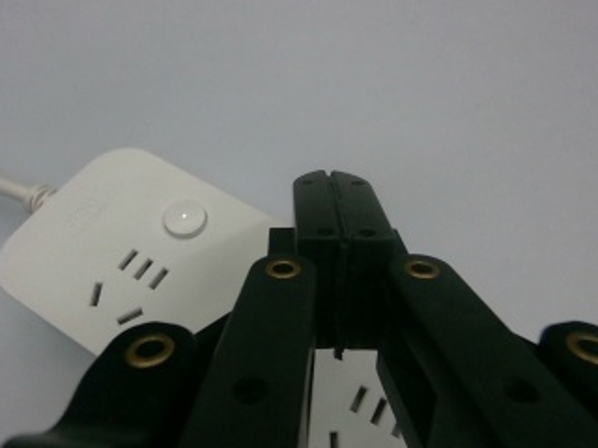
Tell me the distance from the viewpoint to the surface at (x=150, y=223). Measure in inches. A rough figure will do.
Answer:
6 in or so.
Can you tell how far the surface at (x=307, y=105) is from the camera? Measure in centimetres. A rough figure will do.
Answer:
22 cm.
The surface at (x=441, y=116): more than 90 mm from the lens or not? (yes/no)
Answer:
yes
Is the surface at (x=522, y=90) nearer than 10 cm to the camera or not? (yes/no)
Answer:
no
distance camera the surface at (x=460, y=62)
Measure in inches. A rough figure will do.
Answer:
The camera is 10 in from the surface at (x=460, y=62).
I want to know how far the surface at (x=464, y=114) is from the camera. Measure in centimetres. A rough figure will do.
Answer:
Estimated at 22 cm.
